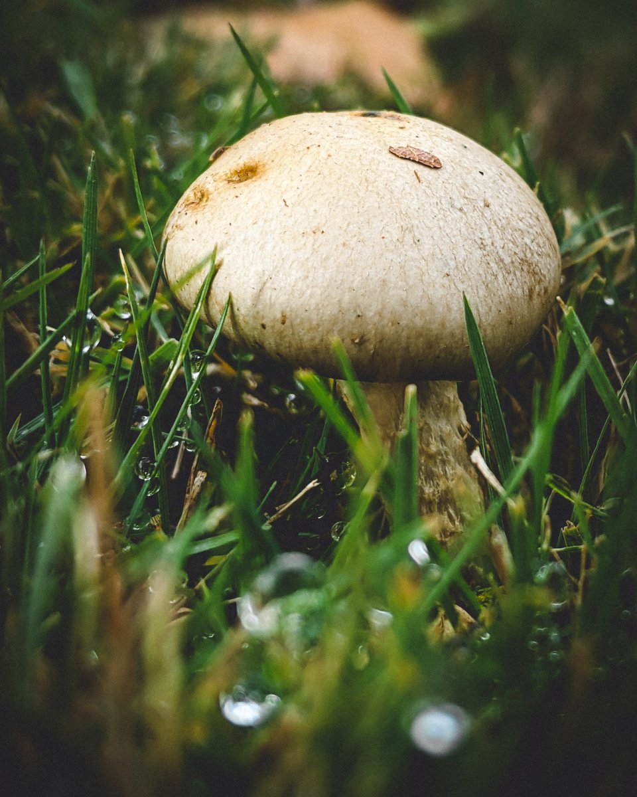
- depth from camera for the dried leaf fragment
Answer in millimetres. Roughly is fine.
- Maybe 118 mm.
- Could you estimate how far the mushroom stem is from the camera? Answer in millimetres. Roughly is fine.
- Roughly 128 mm from the viewpoint.
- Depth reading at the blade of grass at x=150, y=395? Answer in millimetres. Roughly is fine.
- The depth is 117 mm.
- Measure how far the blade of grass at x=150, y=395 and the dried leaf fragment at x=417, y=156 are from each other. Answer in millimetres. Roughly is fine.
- Looks like 53 mm.
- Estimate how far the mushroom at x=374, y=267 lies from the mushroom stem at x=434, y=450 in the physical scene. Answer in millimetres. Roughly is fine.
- roughly 35 mm
